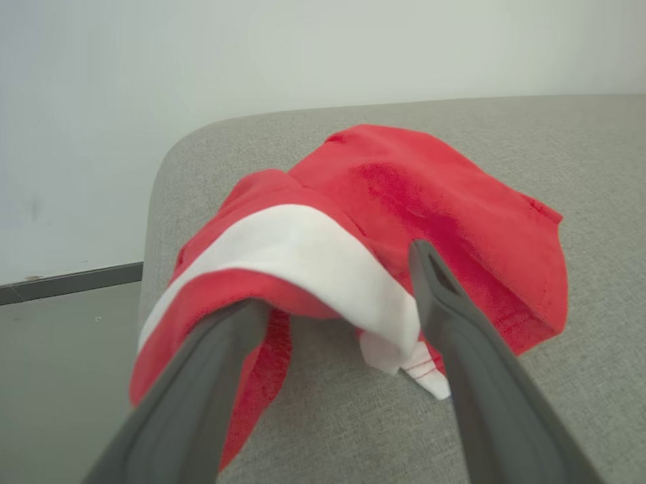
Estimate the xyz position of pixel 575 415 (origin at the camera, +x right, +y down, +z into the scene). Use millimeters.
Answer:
(134, 93, 171)

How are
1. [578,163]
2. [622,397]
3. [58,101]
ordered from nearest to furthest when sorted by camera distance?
[622,397], [578,163], [58,101]

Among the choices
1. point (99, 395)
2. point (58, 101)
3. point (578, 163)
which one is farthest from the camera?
point (99, 395)

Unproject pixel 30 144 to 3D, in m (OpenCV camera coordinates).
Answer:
(-0.367, -0.122, 0.406)

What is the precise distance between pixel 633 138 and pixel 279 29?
0.42 metres

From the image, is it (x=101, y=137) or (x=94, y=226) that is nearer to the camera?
(x=101, y=137)

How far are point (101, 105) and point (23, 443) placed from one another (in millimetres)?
444

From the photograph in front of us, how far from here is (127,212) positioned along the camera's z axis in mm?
526

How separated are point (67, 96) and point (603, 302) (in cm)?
55.1

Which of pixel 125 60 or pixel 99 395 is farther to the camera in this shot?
pixel 99 395

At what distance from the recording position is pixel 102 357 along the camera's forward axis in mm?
513

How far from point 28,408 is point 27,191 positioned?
30.3 centimetres

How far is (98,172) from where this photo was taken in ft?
1.51

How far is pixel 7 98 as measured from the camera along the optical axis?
0.36 meters

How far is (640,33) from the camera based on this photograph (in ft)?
1.61

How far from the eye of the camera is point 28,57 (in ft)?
1.10

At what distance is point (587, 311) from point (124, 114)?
1.658ft

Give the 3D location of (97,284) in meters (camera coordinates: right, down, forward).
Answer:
(-0.402, 0.076, 0.589)

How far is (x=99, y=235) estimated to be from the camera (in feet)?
1.80

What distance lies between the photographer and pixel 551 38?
0.46 meters

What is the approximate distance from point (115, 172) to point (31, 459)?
384 mm

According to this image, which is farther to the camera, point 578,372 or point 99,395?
point 99,395

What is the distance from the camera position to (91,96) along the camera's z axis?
1.248 ft
